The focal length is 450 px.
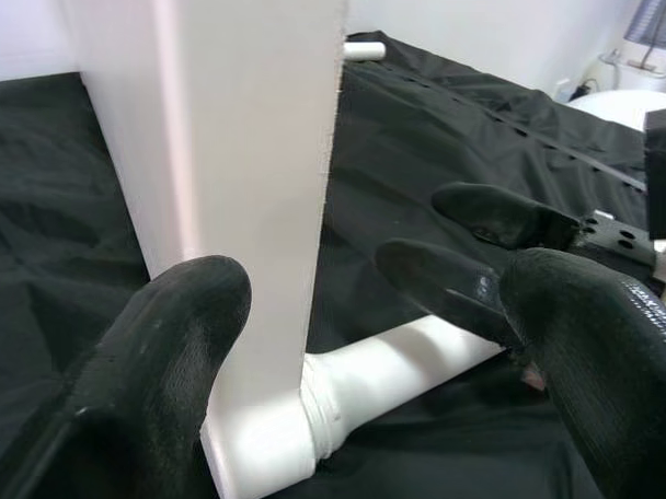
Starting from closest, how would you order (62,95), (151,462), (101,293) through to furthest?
(151,462), (101,293), (62,95)

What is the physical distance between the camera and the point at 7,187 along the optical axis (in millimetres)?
357

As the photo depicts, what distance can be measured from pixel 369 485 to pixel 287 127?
0.625 ft

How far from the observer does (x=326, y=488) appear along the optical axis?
0.714 ft

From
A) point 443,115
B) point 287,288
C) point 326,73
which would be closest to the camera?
point 326,73

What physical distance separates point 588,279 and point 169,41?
0.284ft

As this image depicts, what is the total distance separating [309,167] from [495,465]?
0.209 metres

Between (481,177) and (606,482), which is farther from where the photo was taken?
(481,177)

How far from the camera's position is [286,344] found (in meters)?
0.152

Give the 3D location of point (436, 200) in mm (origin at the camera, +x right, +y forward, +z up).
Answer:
(60, 256, 28)

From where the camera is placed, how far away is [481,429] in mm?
254

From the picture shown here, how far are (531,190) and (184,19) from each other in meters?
0.487

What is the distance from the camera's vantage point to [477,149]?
561 mm

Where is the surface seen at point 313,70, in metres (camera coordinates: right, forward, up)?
(-0.004, 0.096, 0.038)

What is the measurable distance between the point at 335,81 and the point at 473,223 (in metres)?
0.167

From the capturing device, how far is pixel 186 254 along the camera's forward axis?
4.45 inches

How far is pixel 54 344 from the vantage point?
10.19 inches

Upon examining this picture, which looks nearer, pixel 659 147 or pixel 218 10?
pixel 218 10

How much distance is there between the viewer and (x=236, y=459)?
0.178 m

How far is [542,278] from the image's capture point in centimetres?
8.6

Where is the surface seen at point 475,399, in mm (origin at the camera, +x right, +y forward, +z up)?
(86, 268, -91)

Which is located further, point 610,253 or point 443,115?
point 443,115

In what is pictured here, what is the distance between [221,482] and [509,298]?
0.485 ft
